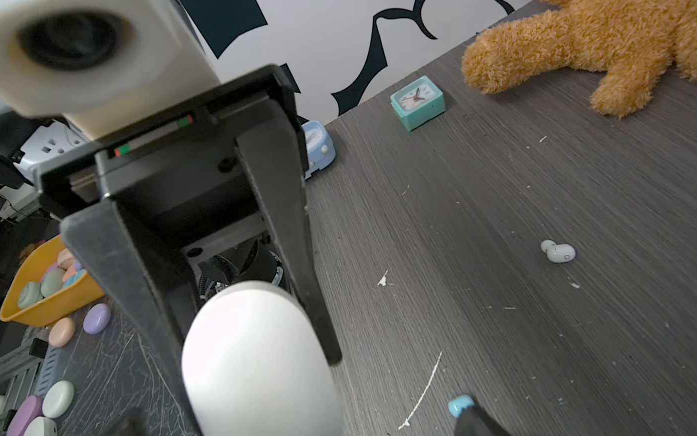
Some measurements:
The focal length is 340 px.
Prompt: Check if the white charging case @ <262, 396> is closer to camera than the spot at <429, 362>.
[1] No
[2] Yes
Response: 2

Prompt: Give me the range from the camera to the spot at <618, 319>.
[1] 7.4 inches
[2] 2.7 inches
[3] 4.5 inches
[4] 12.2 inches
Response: 4

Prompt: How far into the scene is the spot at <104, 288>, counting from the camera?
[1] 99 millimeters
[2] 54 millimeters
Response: 1

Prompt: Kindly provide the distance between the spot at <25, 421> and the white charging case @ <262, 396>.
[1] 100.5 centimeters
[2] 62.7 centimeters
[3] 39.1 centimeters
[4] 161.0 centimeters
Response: 2

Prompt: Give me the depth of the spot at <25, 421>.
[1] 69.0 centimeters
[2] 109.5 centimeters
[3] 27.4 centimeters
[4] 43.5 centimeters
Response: 4

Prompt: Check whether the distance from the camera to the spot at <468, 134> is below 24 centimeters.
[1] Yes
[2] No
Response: 2

